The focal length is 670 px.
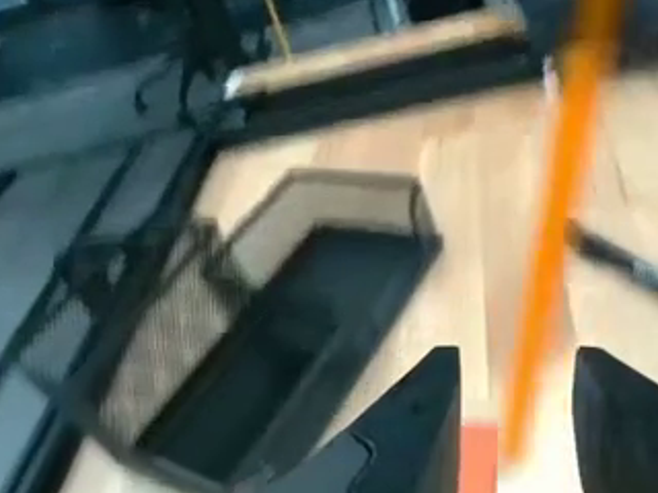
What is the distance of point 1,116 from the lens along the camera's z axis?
3663 mm

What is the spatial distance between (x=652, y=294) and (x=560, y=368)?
6.8 centimetres

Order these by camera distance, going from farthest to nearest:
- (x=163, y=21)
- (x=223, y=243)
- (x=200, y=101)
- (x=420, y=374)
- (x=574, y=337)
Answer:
(x=163, y=21), (x=200, y=101), (x=223, y=243), (x=574, y=337), (x=420, y=374)

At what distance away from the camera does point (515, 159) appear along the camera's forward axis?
473 mm

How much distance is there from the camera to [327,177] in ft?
1.483

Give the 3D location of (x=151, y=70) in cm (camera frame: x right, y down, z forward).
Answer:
(-84.6, -85.5, 344.2)

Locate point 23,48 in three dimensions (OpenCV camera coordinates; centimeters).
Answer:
(-145.9, -96.2, 352.3)

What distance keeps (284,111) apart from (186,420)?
342 millimetres

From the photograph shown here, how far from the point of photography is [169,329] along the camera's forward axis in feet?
1.182

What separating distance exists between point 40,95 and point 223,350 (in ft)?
12.081

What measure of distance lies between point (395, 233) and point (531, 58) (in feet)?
0.726

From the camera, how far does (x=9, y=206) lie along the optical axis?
2.790 meters

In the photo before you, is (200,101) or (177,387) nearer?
(177,387)

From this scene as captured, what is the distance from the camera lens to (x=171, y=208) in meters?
0.564

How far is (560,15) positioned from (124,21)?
11.788 ft

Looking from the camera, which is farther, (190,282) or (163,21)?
(163,21)

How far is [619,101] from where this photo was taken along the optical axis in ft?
1.576

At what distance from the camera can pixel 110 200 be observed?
99.73 inches

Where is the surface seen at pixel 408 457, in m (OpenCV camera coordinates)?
(0.008, 0.022, 0.067)

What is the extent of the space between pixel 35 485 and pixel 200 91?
2.816m

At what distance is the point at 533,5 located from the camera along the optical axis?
0.120m

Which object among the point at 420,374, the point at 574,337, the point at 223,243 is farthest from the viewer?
the point at 223,243

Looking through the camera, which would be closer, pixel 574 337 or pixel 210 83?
pixel 574 337
